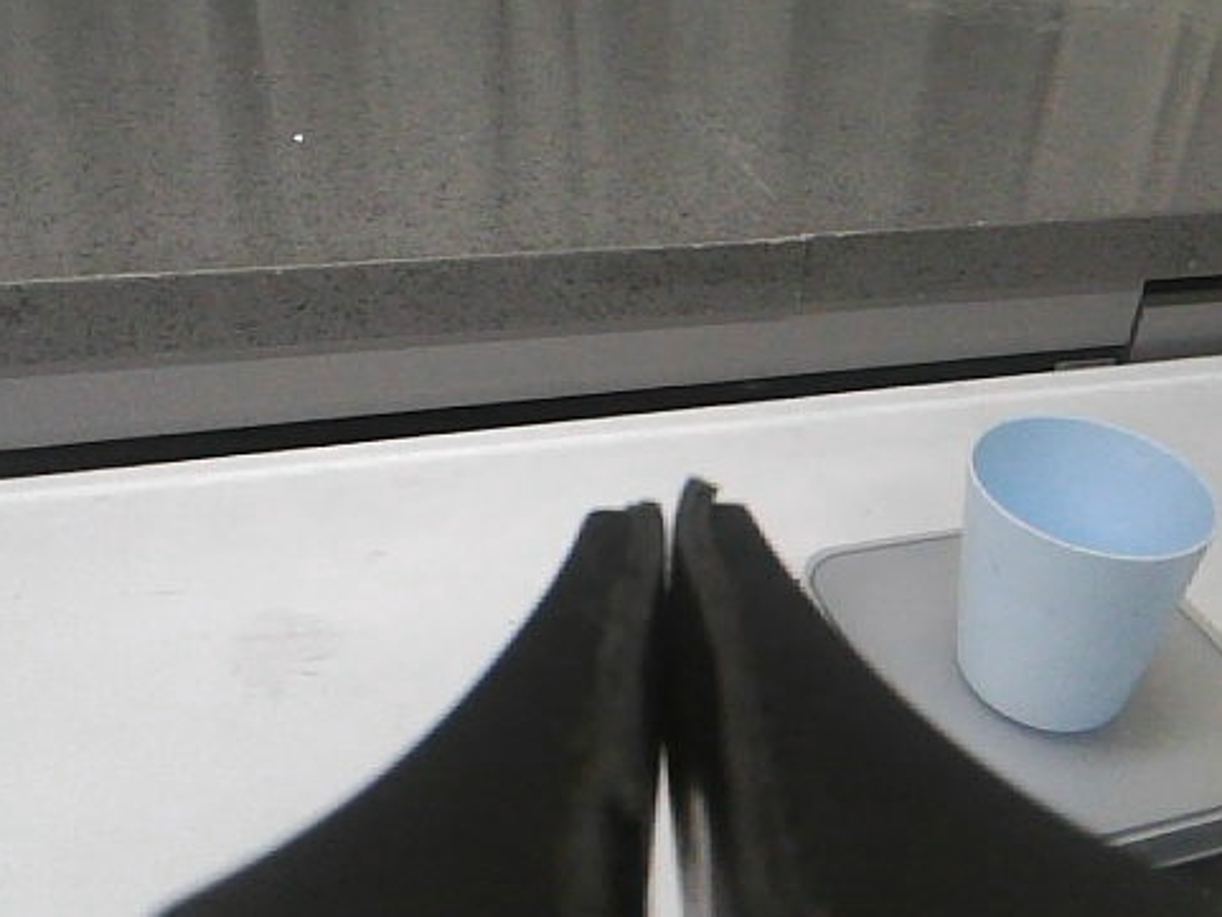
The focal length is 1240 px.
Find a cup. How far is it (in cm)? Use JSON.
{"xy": [1088, 522], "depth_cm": 41.2}
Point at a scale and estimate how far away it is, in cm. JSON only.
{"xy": [1208, 781], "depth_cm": 39.2}
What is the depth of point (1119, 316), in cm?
69.8
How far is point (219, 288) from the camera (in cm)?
52.3
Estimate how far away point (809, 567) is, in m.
0.467
